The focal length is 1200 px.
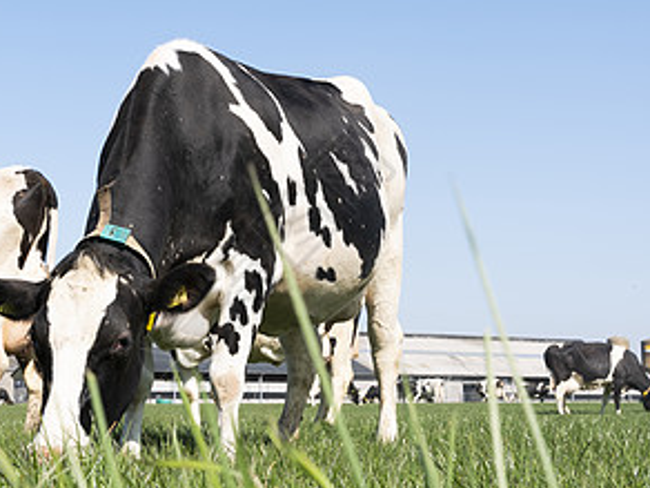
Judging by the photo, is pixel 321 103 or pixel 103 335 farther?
pixel 321 103

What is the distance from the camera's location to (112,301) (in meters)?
5.10

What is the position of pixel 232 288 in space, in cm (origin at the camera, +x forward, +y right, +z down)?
(608, -47, 23)

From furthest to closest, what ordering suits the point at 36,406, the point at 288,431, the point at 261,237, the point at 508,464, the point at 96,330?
the point at 36,406 > the point at 288,431 > the point at 261,237 > the point at 96,330 > the point at 508,464

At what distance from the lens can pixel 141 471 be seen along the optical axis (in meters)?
3.25

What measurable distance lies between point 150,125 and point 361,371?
6768cm

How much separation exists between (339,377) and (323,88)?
2.46 m

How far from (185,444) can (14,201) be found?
3.85 meters

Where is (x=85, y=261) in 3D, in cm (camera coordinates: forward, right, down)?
(522, -105, 8)

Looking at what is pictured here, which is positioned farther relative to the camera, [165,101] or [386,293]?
[386,293]

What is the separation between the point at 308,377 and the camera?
7.95m

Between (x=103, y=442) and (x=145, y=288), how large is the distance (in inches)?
177

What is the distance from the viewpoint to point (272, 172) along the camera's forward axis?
6420mm

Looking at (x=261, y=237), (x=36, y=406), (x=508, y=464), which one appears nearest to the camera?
(x=508, y=464)

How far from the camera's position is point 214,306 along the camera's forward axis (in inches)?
237

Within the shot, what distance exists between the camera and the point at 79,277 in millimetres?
5124

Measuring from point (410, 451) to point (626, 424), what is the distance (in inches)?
189

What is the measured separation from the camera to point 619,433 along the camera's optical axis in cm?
713

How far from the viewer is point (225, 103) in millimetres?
6540

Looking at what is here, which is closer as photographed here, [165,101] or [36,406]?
[165,101]

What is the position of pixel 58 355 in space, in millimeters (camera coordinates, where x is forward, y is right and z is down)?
(4904, -1102, 460)

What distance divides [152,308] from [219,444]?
4718 millimetres

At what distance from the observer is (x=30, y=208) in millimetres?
10372
